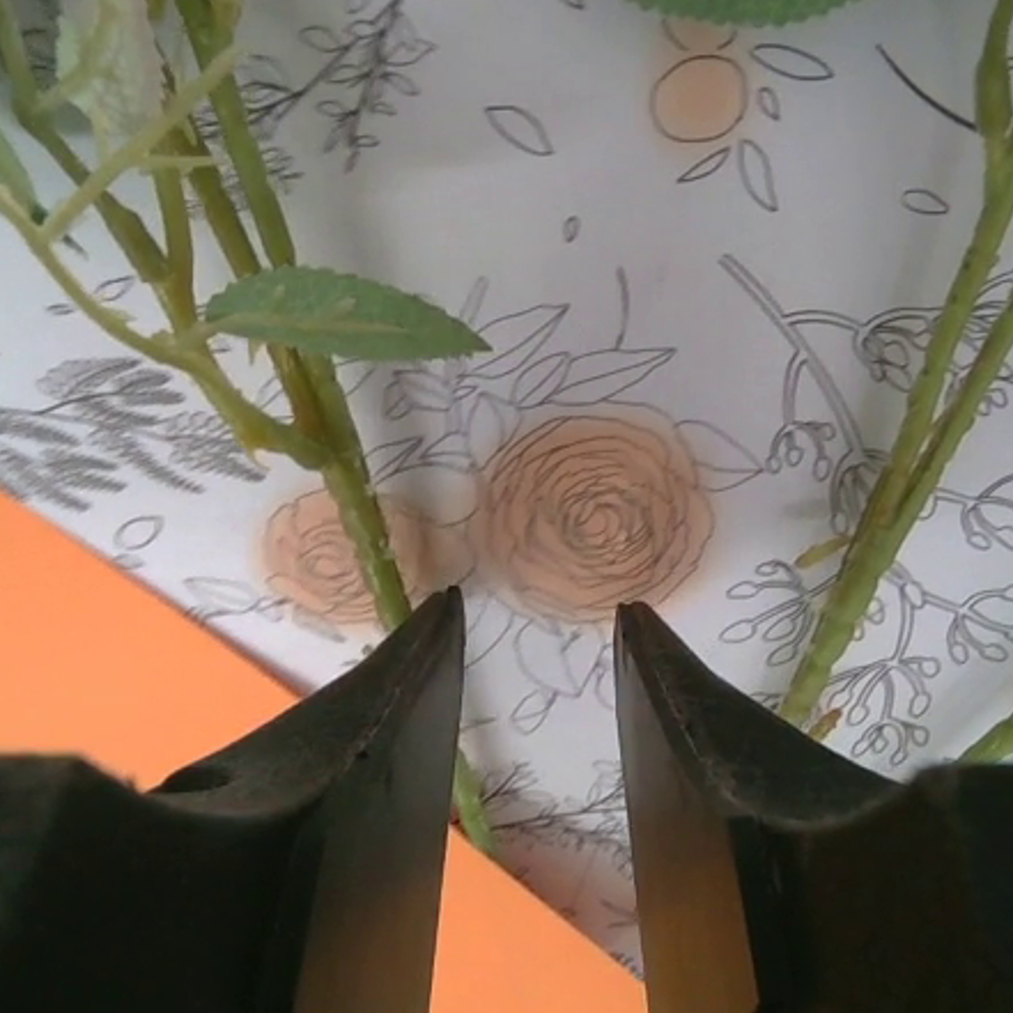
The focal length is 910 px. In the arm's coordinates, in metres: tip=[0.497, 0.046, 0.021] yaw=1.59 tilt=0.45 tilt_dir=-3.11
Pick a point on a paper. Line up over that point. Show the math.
Paper: at (697, 233)
Spot straight below the gripper: (536, 598)
Offset right in the picture ~ 0.023 m
Offset up in the picture ~ 0.061 m
Picture right, in the arm's axes = (cos(yaw), sin(yaw)) = (cos(1.59), sin(1.59)) = (-0.019, 1.000)
Picture up, in the arm's axes = (-sin(yaw), cos(yaw)) = (-1.000, -0.019)
Move = offset right * picture right + offset up * picture up = 0.023 * (-0.019, 1.000) + 0.061 * (-1.000, -0.019) = (-0.061, 0.022) m
Goal = tip + move = (0.497, 0.046) + (-0.061, 0.022) = (0.436, 0.068) m
Length of the move = sqrt((-0.061)**2 + 0.022**2) = 0.065 m
Lined up to begin with (within 0.02 m)? 0.065 >= 0.02, so no
